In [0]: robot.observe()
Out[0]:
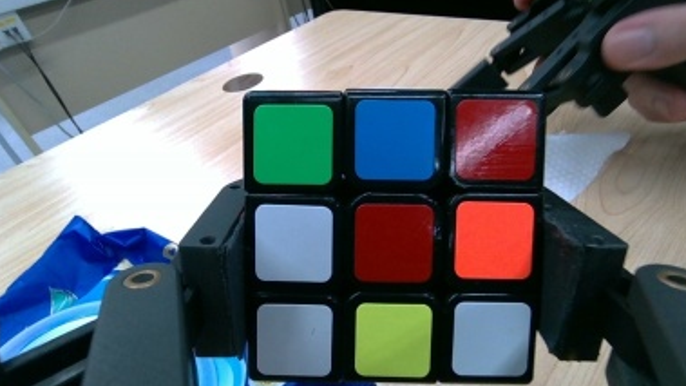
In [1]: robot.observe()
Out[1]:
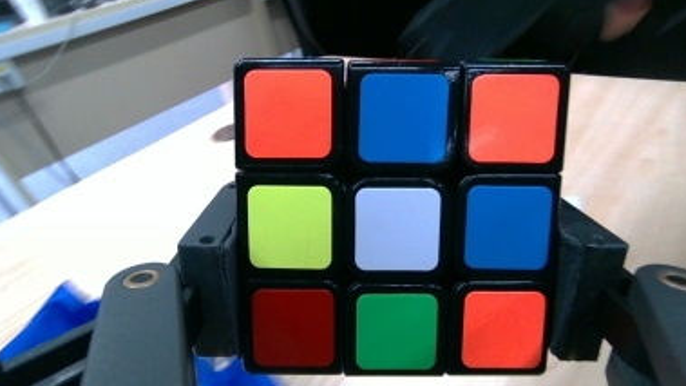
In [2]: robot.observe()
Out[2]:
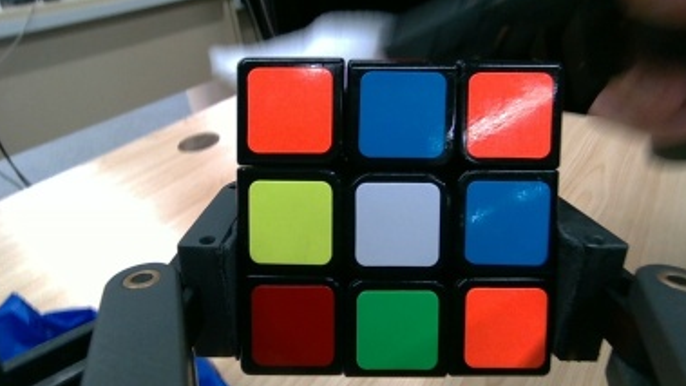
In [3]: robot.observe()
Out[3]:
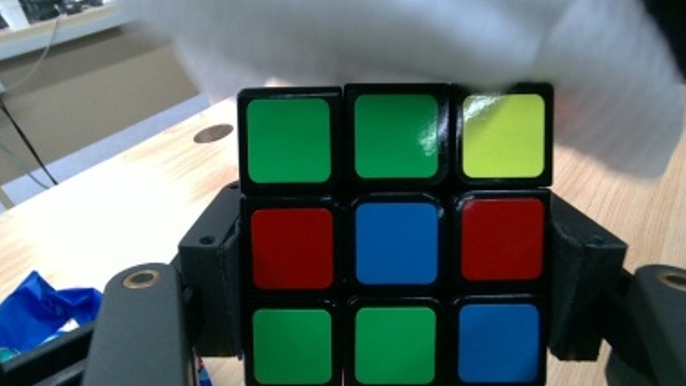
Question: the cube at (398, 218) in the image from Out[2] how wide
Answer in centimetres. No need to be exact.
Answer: 6 cm

